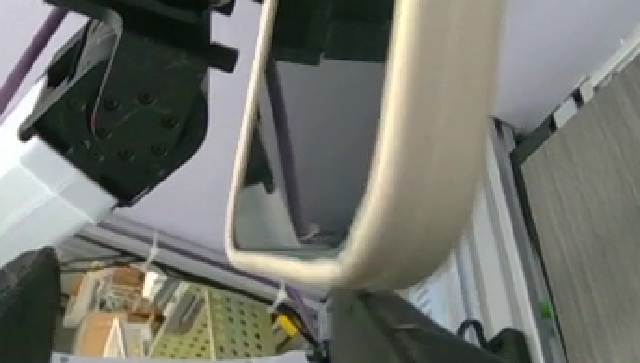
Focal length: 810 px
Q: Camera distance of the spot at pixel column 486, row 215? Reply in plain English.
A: The camera is separated from the spot at pixel column 486, row 215 by 668 mm.
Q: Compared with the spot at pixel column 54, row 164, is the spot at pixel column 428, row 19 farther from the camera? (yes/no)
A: No
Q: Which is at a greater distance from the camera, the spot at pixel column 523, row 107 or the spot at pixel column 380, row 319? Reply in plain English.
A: Of the spot at pixel column 523, row 107 and the spot at pixel column 380, row 319, the one farther from the camera is the spot at pixel column 523, row 107.
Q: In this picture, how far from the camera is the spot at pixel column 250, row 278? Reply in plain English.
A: The depth at the spot at pixel column 250, row 278 is 849 mm.
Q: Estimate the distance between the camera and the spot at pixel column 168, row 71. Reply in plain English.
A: The camera is separated from the spot at pixel column 168, row 71 by 296 mm.
